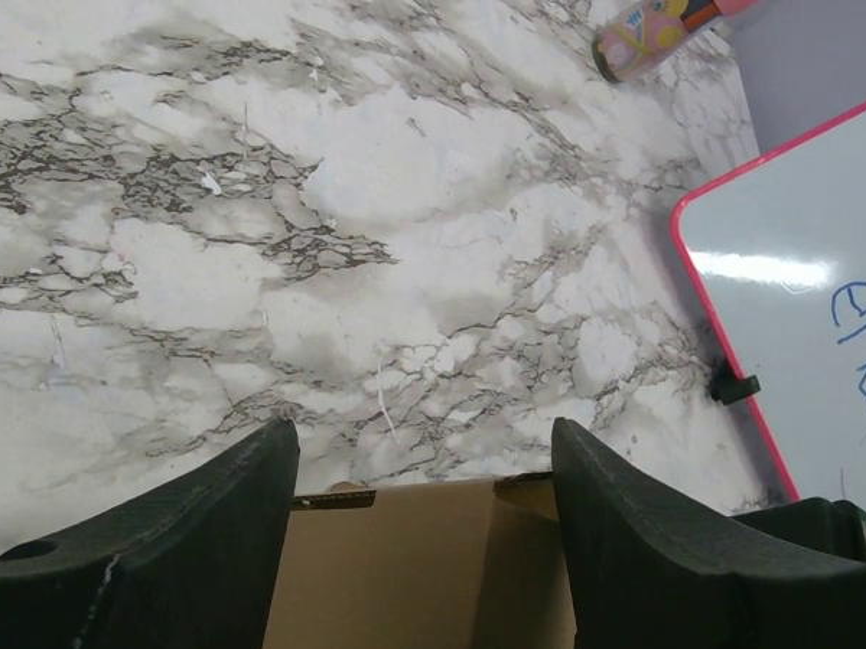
> Give me the fingertip distance to the box seen at (422, 605).
3.9 cm, roughly.
